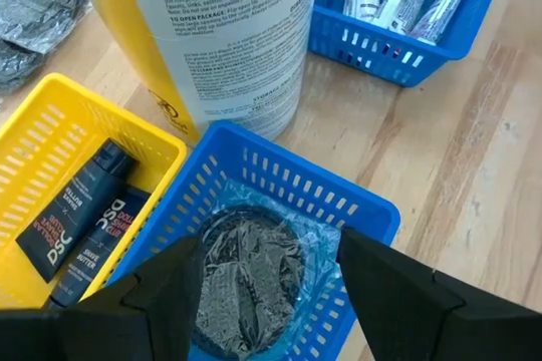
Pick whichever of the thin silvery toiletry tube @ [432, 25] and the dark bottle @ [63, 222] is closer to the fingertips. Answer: dark bottle
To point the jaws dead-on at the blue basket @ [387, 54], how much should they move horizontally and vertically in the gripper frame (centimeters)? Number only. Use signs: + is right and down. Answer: [+8.7, -6.3]
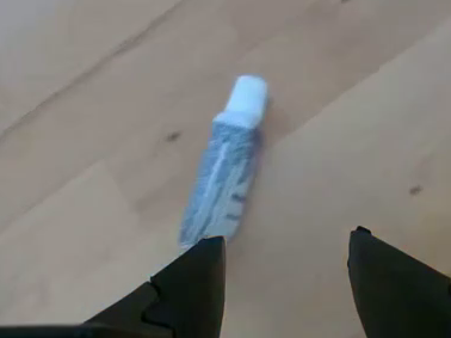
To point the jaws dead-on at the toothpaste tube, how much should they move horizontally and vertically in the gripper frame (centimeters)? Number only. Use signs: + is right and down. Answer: [-1.9, -0.5]
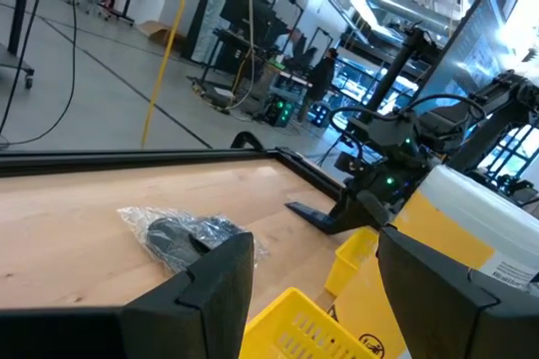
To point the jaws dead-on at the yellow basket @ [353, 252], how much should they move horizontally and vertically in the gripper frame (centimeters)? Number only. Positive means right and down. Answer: [+8.7, +19.3]
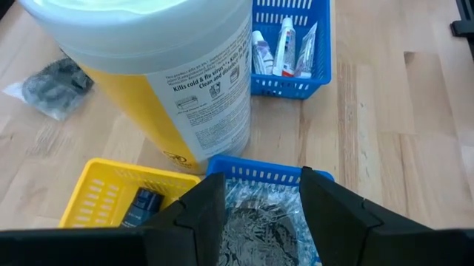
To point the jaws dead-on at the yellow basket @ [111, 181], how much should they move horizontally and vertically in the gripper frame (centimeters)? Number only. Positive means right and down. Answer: [-14.3, +7.4]
